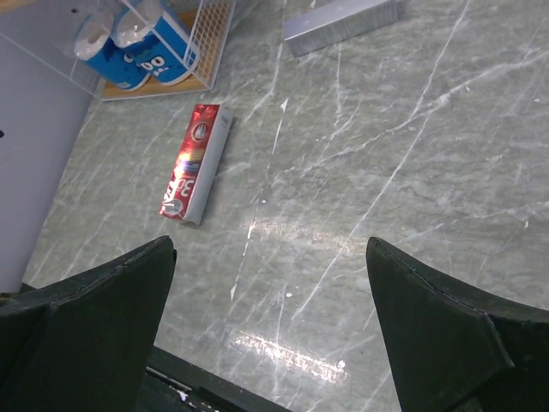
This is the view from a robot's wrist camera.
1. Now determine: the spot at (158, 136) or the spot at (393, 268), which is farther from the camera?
The spot at (158, 136).
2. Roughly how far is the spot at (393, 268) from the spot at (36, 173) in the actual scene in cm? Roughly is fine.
84 cm.
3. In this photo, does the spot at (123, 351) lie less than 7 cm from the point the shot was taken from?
No.
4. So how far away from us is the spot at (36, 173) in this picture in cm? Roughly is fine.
72 cm.
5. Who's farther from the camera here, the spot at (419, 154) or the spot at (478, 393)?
The spot at (419, 154).
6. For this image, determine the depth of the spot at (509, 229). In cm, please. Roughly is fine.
37 cm.
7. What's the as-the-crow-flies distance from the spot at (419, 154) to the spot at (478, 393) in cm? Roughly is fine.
41 cm.
